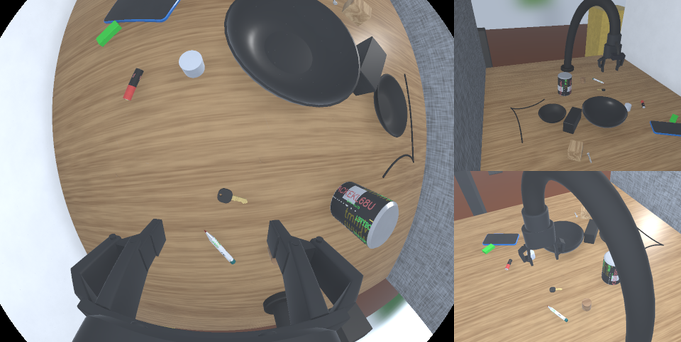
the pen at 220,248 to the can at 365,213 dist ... 228 mm
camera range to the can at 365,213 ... 160 mm
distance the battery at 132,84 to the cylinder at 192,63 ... 96 mm
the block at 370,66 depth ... 145 mm
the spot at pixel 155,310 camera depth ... 319 mm
